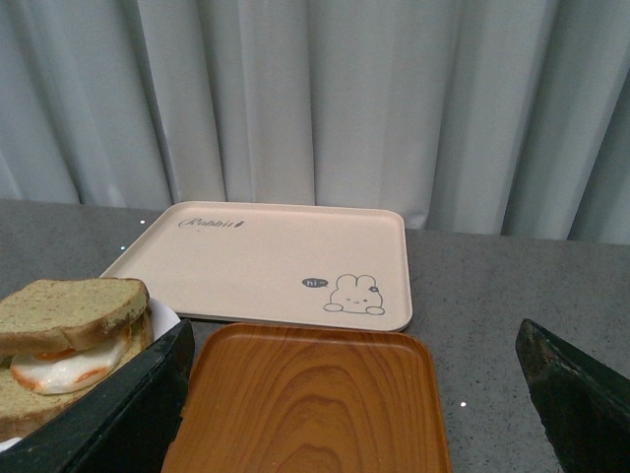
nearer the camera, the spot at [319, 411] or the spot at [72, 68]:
the spot at [319, 411]
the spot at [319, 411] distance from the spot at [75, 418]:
292 millimetres
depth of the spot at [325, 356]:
382 millimetres
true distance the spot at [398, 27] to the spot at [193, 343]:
484 millimetres
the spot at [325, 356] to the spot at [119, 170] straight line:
464 millimetres
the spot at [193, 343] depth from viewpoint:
99 millimetres
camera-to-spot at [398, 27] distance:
470 millimetres
